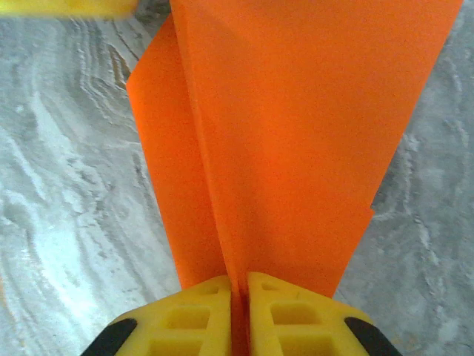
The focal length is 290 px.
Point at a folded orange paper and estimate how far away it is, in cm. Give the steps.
Position in the image: (296, 133)
Edges: (128, 84), (376, 190)
Apparent size = √((376 - 128)² + (190 - 84)²) = 270 px
True size ≈ 9.6 cm
Distance = focal length × true size / apparent size = 290 × 9.6 / 270 = 10.3 cm
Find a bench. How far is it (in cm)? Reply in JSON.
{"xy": [60, 223], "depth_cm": 9.8}
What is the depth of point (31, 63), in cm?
10.5
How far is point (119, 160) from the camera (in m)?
0.10
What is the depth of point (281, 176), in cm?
10.1
